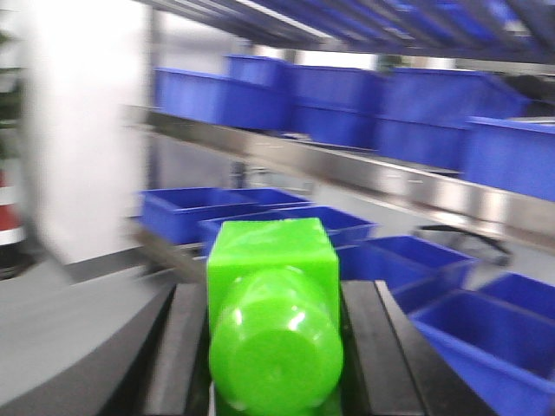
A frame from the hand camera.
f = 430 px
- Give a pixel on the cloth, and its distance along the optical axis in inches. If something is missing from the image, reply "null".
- null
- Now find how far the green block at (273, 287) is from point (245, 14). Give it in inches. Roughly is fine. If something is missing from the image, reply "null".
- 75 in
